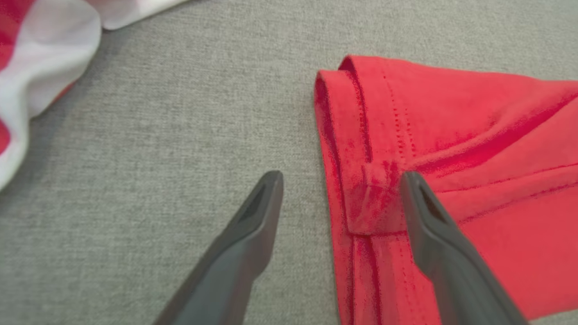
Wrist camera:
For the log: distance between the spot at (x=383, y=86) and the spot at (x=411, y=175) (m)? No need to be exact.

0.05 metres

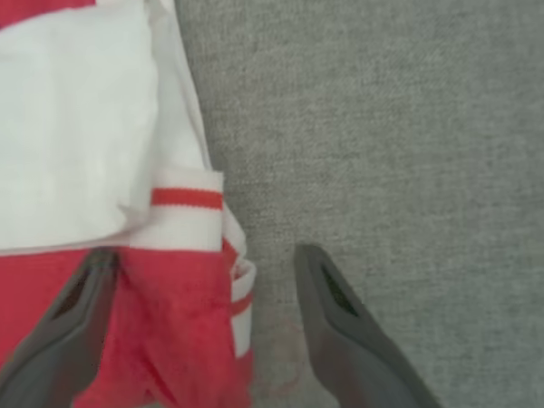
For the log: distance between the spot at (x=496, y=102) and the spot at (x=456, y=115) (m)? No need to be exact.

0.01 metres

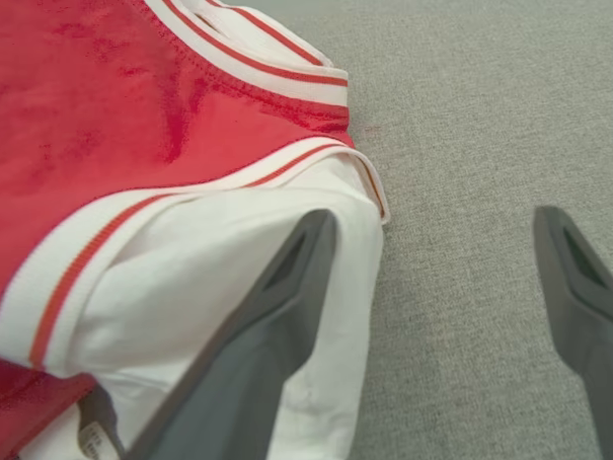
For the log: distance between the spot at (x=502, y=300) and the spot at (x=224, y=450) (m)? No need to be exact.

0.13 metres

